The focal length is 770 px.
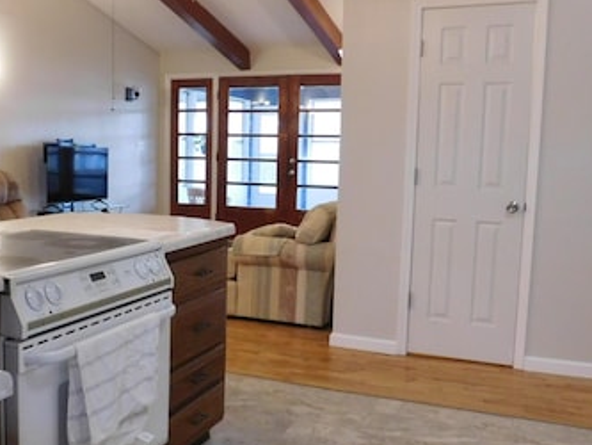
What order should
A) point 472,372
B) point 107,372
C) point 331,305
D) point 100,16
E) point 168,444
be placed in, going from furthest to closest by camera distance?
point 100,16, point 331,305, point 472,372, point 168,444, point 107,372

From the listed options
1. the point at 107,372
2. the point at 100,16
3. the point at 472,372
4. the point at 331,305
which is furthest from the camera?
the point at 100,16

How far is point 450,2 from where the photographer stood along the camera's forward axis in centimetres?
456

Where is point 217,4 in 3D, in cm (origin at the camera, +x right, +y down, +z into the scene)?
(-87, -240, 847)

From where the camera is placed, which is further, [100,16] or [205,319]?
[100,16]

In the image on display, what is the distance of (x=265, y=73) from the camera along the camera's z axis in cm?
955

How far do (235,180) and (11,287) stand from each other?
7932 mm

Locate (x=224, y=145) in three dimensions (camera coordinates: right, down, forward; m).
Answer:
(-0.92, -0.99, 9.84)

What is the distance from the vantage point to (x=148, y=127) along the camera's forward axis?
9.77 m

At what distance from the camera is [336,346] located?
4.90 m

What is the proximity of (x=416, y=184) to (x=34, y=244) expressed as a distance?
274 cm

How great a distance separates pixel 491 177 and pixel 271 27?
4938 mm

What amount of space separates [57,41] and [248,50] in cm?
256

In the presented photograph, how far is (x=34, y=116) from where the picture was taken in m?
7.56

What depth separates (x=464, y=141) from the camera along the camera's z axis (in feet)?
15.2

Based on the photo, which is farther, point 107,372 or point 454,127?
point 454,127

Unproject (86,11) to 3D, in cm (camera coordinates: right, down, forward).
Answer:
(-233, -235, 835)

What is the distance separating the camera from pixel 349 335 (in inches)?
193

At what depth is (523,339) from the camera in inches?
181

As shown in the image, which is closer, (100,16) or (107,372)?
(107,372)

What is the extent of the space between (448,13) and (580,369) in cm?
213

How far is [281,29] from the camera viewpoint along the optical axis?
8.92 metres

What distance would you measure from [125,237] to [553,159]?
2719mm
